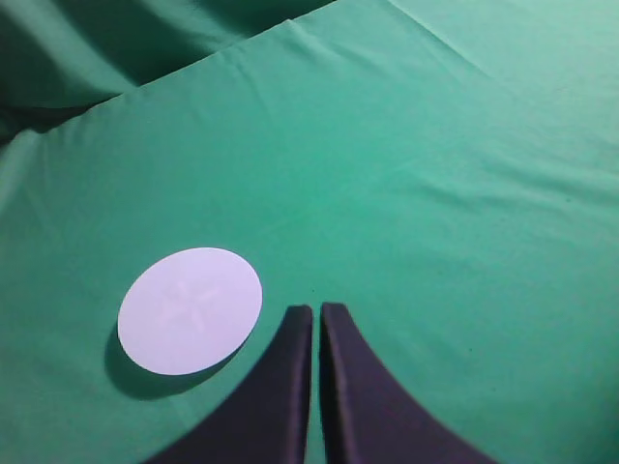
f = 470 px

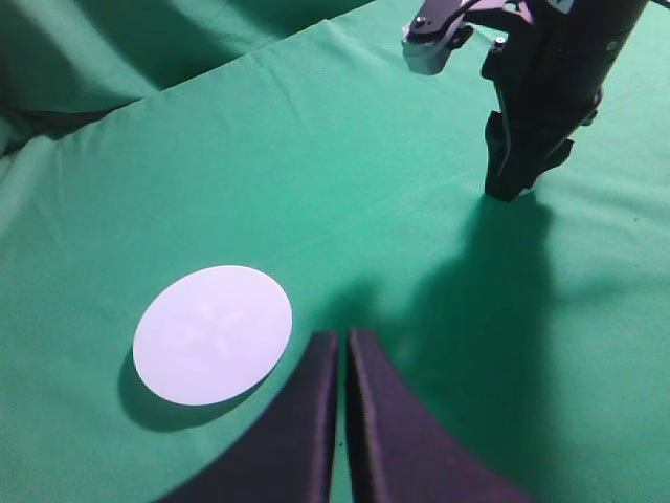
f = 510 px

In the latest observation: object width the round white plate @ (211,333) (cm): 11.8
